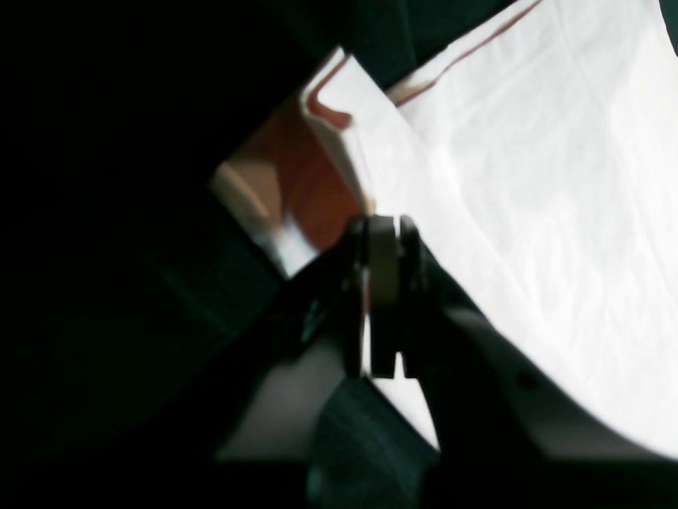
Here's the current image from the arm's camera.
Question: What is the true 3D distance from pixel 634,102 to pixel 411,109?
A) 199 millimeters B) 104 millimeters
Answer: A)

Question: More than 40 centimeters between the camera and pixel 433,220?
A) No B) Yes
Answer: A)

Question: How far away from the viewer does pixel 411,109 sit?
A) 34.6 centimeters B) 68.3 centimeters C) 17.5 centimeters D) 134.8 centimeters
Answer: C)

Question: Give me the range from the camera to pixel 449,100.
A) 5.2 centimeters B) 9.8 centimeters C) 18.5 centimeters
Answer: C)

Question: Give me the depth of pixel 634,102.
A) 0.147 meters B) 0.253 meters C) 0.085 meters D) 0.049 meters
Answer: B)

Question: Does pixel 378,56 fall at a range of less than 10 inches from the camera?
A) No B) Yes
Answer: B)

